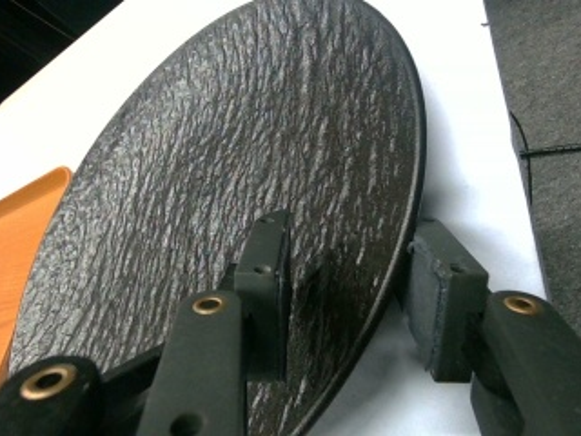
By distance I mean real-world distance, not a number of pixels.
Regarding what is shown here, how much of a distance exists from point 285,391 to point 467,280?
0.046 meters

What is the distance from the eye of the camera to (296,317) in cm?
9.5

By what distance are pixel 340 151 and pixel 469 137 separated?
1.60 inches

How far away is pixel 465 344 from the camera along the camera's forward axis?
0.070m

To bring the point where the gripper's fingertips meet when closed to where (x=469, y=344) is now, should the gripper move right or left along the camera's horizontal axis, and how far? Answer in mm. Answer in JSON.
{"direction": "right", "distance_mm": 18}

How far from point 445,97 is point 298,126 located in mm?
50

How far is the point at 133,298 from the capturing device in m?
0.155

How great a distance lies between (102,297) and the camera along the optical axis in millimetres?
169

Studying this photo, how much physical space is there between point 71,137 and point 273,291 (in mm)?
332

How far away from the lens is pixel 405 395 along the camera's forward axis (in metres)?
0.102

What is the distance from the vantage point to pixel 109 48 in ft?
1.259

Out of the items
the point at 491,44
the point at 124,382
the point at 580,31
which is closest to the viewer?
the point at 124,382

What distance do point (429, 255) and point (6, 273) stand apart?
308 millimetres

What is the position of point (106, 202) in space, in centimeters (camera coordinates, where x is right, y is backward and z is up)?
(-9.0, -19.9, 0.8)

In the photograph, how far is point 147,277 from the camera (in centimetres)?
15.6

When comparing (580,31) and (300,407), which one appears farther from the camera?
(580,31)

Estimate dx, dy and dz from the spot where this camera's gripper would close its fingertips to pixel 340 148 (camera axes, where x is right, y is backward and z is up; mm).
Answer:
(0, -2, 27)

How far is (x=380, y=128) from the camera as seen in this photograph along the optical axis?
4.05 inches

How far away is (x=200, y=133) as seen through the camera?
18.0 cm

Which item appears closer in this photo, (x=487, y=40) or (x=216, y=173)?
(x=487, y=40)

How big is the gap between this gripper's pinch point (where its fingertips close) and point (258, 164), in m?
0.049

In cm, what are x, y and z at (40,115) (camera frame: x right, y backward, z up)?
(-26.9, -43.8, 11.1)

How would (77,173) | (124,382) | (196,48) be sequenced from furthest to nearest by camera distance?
(77,173) → (196,48) → (124,382)

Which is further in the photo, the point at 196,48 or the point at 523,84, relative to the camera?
the point at 523,84

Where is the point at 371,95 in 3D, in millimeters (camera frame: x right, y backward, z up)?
(23, -113, 35)

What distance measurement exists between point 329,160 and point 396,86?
2.7 centimetres

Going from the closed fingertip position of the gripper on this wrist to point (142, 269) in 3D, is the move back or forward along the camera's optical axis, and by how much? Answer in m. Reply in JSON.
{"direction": "forward", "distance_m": 0.050}
